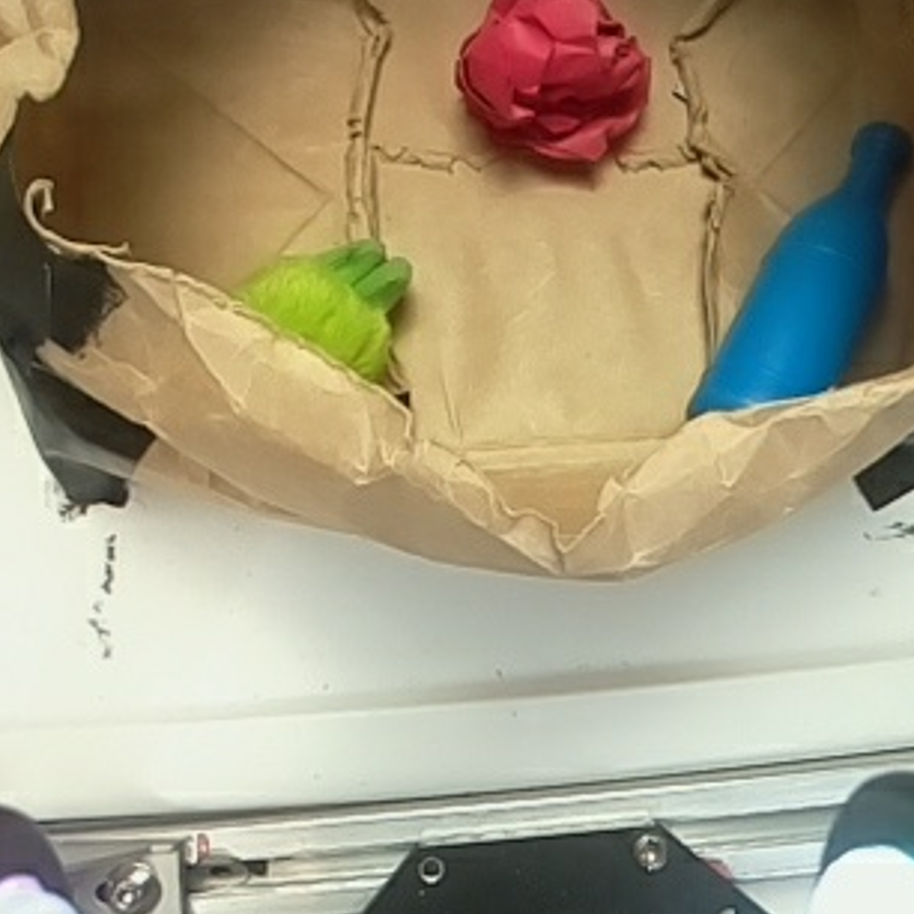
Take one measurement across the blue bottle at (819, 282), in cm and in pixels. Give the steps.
Physical span ≈ 3.2 cm
Endpoints: (769, 257), (875, 312)
Span in pixels = √((875 − 769)² + (312 − 257)²) = 119 px
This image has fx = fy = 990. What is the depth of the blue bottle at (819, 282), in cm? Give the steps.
Depth = focal length × physical span / span in pixels = 990 × 3.2 / 119 = 26.6 cm
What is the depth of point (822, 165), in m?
0.298
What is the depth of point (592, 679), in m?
0.285
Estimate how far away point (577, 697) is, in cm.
28.5
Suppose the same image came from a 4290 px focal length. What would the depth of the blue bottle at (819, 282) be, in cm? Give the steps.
Depth = focal length × physical span / span in pixels = 4290 × 3.2 / 119 = 115.4 cm
